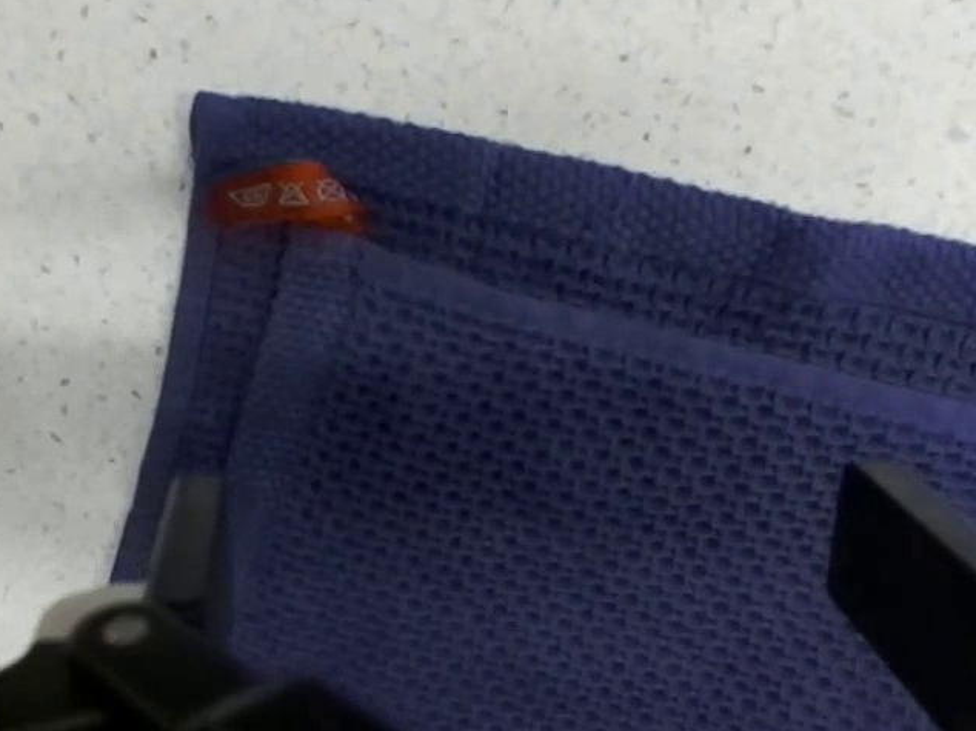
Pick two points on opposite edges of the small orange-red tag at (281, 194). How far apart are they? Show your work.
Physical span: about 3.2 cm
Endpoints: (210, 191), (357, 199)
Span in pixels = sqrt((357 - 210)^2 + (199 - 191)^2) = 147 px
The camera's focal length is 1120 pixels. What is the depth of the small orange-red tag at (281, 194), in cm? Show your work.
Depth = focal length * physical span / span in pixels = 1120 * 3.2 / 147 = 24.4 cm
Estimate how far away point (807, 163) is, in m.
0.23
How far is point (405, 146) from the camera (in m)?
0.24
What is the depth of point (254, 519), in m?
0.28
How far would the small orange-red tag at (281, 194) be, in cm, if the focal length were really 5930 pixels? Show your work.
Depth = focal length * physical span / span in pixels = 5930 * 3.2 / 147 = 129.1 cm
